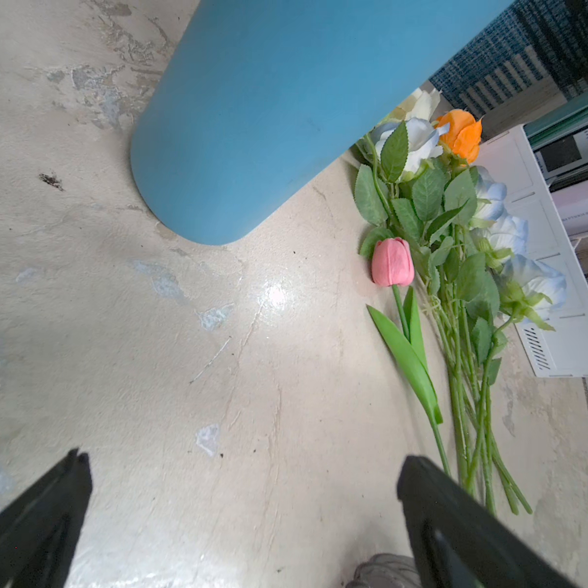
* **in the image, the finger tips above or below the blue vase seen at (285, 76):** Below
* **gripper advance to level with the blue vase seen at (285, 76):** 7 cm
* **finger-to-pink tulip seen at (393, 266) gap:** 25 cm
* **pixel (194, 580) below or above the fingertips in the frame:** Below
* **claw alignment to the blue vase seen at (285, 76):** Right by 1 cm, up by 10 cm
